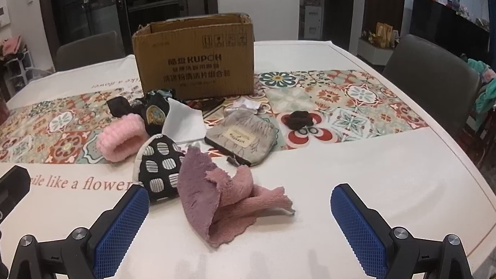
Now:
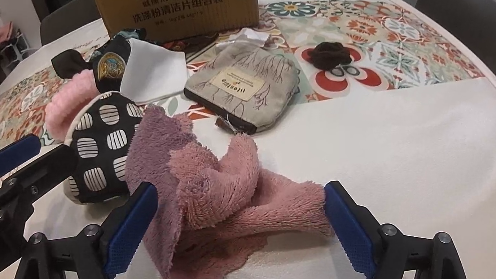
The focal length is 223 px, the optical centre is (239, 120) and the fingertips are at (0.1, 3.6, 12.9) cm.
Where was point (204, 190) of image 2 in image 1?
[229, 186]
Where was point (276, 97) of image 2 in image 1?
[263, 147]
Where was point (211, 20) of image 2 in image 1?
[220, 87]
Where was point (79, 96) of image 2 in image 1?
[130, 133]
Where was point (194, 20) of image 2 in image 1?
[208, 86]
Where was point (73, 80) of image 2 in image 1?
[122, 119]
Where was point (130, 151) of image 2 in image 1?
[181, 170]
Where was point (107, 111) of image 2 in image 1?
[161, 146]
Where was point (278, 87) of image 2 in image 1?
[264, 141]
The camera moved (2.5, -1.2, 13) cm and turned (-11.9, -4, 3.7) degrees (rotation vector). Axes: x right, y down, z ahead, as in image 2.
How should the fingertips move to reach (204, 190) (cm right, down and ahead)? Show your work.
In image 1: (229, 186)
Lens distortion: small
With the camera's turn undone = (229, 186) rotated by (11.9, 4, -3.7) degrees = (247, 138)
Shift in y = 138 − 190 = -52 px
Pixels from centre = 138 − 120 = 18 px
Depth = (focal length × move down − pixels from centre × move ahead) ÷ shift = (223 × (-1.2) − 18 × 13) ÷ (-52) = (-267.6 − 234) ÷ (-52) = -501.6 ÷ (-52) = 9.6 cm
Right of the camera ≈ -1.6 cm
Down from the camera ≈ 3.2 cm
Offset = (right, down, depth) − fingertips = (-1.6, 3.2, 9.6) − (0.1, 3.6, 12.9) = (-1.7, -0.4, -3.3) cm
Between the fingers? maybe
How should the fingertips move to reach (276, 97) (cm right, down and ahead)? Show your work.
In image 1: (263, 147)
Lens distortion: small
With the camera's turn undone = (263, 147) rotated by (11.9, 4, -3.7) degrees = (279, 98)
Shift in x = 279 − 276 = 3 px, too small to triangulate
Depth ≈ 18.3 cm
Right of the camera = (x − centre x) × depth ÷ focal length = (276 − 239) × 18.3 ÷ 223 = 3.0 cm
Down from the camera = (y − centre y) × depth ÷ focal length = (97 − 120) × 18.3 ÷ 223 = -1.9 cm
Offset = (right, down, depth) − fingertips = (3.0, -1.9, 18.3) − (0.1, 3.6, 12.9) = (2.9, -5.5, 5.4) cm
Between the fingers? no
